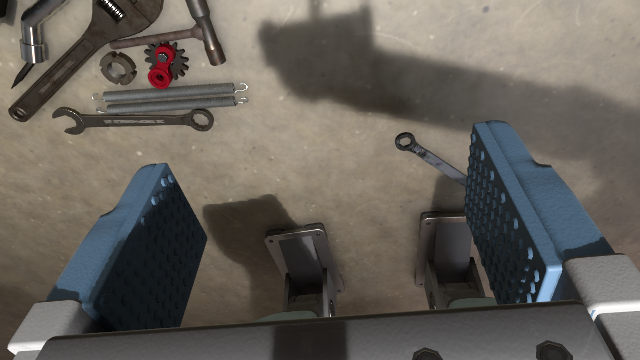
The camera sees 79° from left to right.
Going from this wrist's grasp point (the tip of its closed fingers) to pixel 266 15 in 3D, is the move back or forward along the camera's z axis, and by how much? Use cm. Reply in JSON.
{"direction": "forward", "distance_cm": 38.3}

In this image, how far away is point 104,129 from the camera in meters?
0.639

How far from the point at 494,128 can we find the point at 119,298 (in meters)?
0.108

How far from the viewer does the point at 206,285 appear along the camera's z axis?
3.046 feet

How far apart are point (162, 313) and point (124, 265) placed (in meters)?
0.023

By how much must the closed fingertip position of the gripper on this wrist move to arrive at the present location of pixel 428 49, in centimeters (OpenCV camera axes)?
(15.1, -18.5, 40.8)

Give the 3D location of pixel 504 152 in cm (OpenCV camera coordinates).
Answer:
(4.8, -0.7, 10.0)

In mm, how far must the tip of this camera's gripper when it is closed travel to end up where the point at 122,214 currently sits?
61

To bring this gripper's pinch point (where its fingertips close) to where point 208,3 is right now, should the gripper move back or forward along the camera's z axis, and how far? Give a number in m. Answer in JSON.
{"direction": "forward", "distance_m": 0.375}

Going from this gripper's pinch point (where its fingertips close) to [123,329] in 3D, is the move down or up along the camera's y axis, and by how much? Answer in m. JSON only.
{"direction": "down", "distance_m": 0.034}

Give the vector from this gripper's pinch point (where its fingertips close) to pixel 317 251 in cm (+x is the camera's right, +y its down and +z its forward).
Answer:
(-0.6, 14.5, 66.6)

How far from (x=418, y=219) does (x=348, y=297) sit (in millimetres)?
307

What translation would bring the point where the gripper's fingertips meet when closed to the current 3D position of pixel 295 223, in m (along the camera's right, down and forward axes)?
(-0.050, 0.085, 0.647)

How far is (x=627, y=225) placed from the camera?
762 mm

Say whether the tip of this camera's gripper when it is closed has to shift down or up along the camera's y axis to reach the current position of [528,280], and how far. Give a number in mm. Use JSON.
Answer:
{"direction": "down", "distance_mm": 19}

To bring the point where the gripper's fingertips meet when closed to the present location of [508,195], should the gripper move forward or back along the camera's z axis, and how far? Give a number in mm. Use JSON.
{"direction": "back", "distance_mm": 41}

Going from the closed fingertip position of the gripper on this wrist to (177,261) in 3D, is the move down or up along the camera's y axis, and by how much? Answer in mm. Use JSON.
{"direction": "down", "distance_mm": 24}

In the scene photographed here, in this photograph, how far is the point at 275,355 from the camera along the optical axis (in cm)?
6.3

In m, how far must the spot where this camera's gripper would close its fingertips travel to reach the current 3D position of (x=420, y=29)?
0.462

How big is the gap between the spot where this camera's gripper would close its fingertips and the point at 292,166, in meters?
0.554
